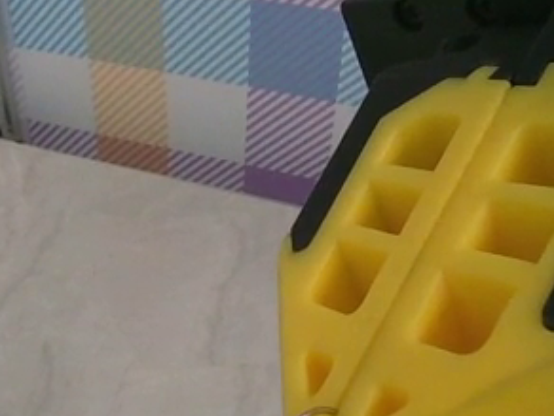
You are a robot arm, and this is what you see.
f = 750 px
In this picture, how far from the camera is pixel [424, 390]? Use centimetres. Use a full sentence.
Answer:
Measured from the camera, pixel [424, 390] is 9 cm away.
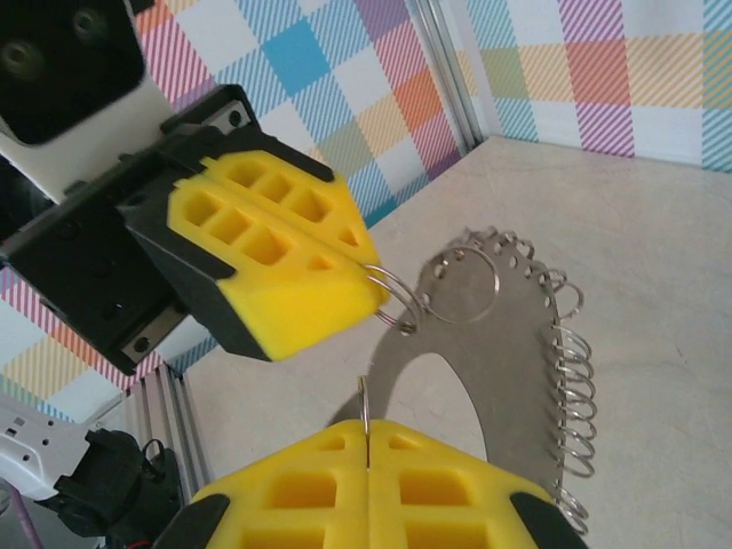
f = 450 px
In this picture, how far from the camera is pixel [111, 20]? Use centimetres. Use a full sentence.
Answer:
Measured from the camera, pixel [111, 20] is 11 cm away.
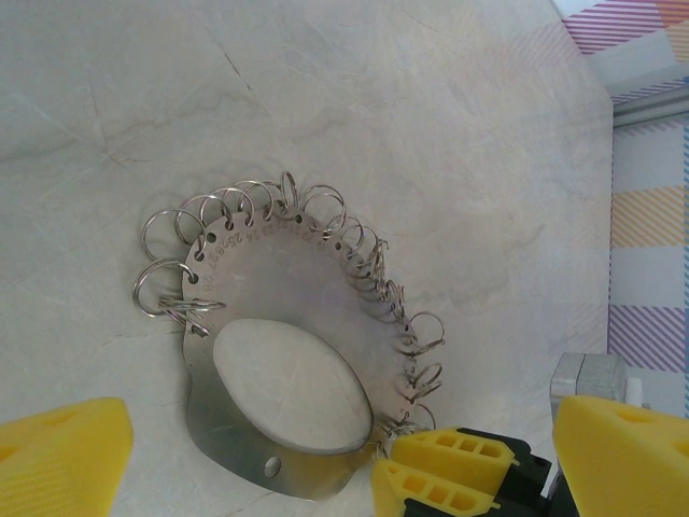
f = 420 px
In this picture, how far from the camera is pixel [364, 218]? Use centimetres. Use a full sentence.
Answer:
Measured from the camera, pixel [364, 218] is 24 cm away.
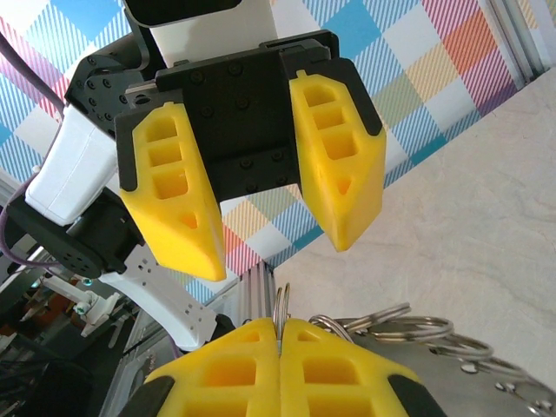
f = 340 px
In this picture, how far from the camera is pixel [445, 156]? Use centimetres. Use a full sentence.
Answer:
Measured from the camera, pixel [445, 156] is 68 cm away.
